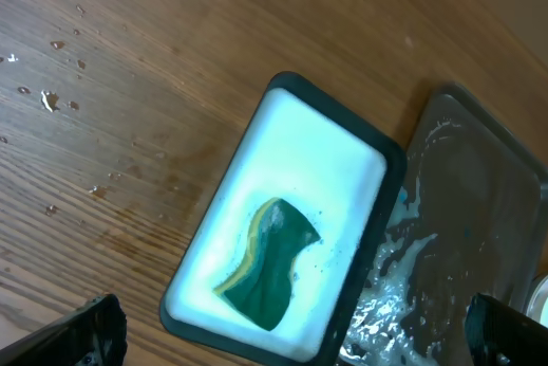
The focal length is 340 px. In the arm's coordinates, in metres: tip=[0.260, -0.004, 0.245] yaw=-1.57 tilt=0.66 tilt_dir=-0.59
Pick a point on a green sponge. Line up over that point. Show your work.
Green sponge: pixel (254, 290)
Going straight down, the gripper lands at: (189, 245)
Offset right in the picture ~ 0.063 m
Offset up in the picture ~ -0.045 m
Picture right, in the arm's axes = (cos(yaw), sin(yaw)) = (cos(-1.57), sin(-1.57)) = (0.001, -1.000)
Picture up, in the arm's axes = (-sin(yaw), cos(yaw)) = (1.000, 0.001)
Move = offset right * picture right + offset up * picture up = 0.063 * (0.001, -1.000) + (-0.045) * (1.000, 0.001) = (-0.045, -0.063) m
Target = tip + move = (0.260, -0.004) + (-0.045, -0.063) = (0.215, -0.067) m
Distance to move = sqrt((-0.045)**2 + (-0.063)**2) = 0.077 m
Already lined up (within 0.02 m)? 0.077 >= 0.02, so no
